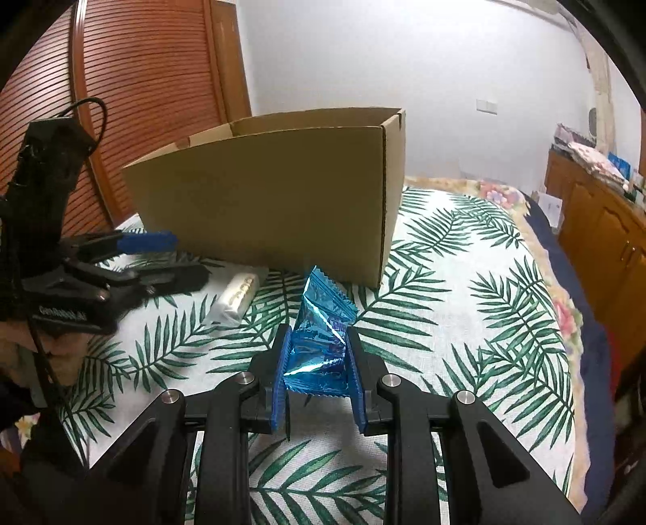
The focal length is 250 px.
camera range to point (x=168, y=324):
18.6 cm.
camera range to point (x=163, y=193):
21.4 cm.
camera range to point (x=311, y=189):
15.8 cm.
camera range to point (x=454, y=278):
19.5 cm.
